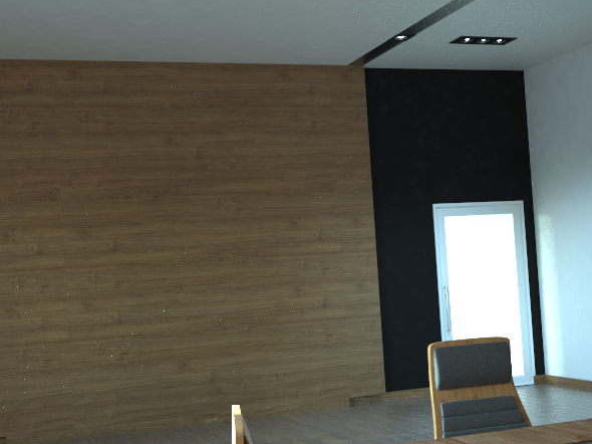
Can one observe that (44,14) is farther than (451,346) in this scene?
Yes

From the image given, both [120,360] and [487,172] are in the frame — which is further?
[487,172]

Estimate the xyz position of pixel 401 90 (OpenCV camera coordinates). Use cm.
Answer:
(120, -148, 1016)

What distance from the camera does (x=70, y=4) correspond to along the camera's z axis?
279 inches

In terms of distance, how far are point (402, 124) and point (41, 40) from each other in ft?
13.5

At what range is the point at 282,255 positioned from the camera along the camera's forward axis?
9.41 m

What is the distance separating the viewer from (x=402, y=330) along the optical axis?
993 cm

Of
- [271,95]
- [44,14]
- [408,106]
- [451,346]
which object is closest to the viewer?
[451,346]

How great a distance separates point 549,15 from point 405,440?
413cm

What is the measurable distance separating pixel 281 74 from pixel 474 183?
2.63 metres

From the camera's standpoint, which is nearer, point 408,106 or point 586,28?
point 586,28

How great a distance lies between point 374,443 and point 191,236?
2.95 m

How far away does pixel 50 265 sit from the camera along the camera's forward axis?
8570 millimetres

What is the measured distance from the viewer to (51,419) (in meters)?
8.46

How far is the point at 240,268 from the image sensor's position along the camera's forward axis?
364 inches

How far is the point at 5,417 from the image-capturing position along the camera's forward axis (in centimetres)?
831

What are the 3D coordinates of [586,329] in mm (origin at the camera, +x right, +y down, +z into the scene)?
(3187, 1187, 9810)

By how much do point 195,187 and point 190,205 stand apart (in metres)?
0.19

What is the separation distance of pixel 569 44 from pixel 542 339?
11.1ft

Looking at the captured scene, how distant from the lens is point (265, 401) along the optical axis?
363 inches

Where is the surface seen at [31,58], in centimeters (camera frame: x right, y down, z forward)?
(-257, -158, 864)

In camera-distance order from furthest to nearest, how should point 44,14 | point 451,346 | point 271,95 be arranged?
point 271,95 > point 44,14 > point 451,346

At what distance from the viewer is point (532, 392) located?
982 centimetres
